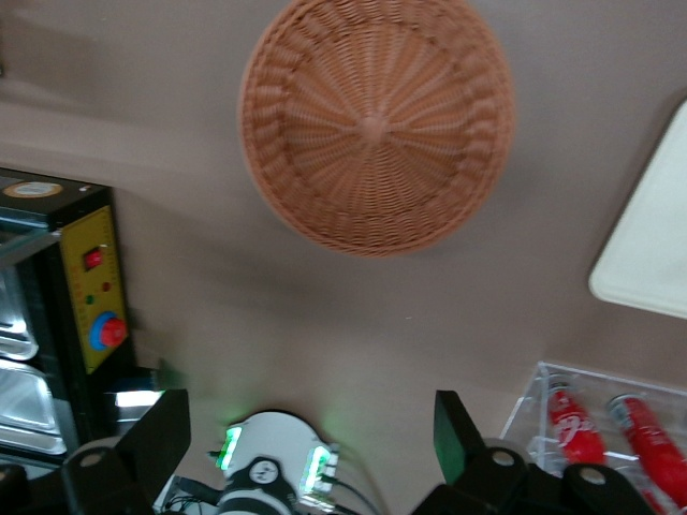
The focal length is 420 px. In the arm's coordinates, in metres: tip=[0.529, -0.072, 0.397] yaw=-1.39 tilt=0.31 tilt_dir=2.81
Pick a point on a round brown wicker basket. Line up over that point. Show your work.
Round brown wicker basket: at (378, 101)
Spot straight below the gripper: (381, 174)
Gap right in the picture ≈ -0.006 m
Gap up in the picture ≈ 0.084 m
Picture right, in the arm's axes = (cos(yaw), sin(yaw)) = (cos(-1.39), sin(-1.39)) = (0.180, -0.984)
Picture up, in the arm's axes = (-sin(yaw), cos(yaw)) = (0.984, 0.180)
Move = gap right × picture right + gap up × picture up = -0.006 × (0.180, -0.984) + 0.084 × (0.984, 0.180) = (0.082, 0.021) m
Target = tip + move = (0.529, -0.072) + (0.082, 0.021) = (0.611, -0.051) m
Length of the move = √(0.082² + 0.021²) = 0.085 m
Already lined up (within 0.02 m)? 0.085 ≥ 0.02, so no
